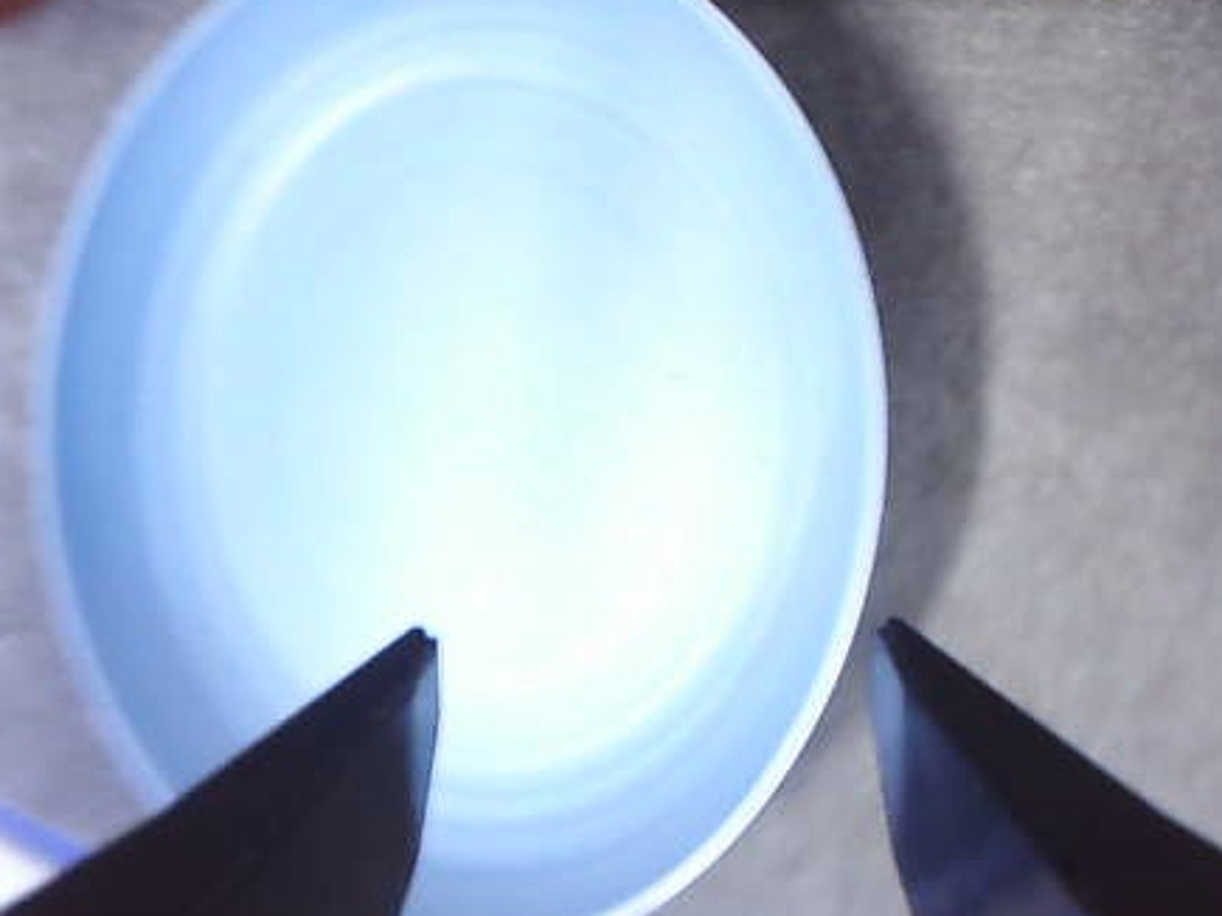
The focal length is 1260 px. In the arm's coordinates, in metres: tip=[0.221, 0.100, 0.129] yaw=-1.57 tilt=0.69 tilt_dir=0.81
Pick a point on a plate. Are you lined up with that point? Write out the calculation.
Plate: pixel (467, 422)
Where the gripper would land if lowered vertically: (977, 584)
Gap right in the image: about -0.106 m
Gap up in the image: about 0.027 m
Image right, in the arm's axes = (cos(yaw), sin(yaw)) = (cos(-1.57), sin(-1.57)) = (0.001, -1.000)
Image up, in the arm's axes = (-sin(yaw), cos(yaw)) = (1.000, 0.001)
Move = gap right * image right + gap up * image up = -0.106 * (0.001, -1.000) + 0.027 * (1.000, 0.001) = (0.027, 0.106) m
New position = tip + move = (0.221, 0.100) + (0.027, 0.106) = (0.248, 0.206) m
Distance to move = sqrt(0.027^2 + 0.106^2) = 0.109 m
Lined up (within 0.02 m)? 0.109 >= 0.02, so no
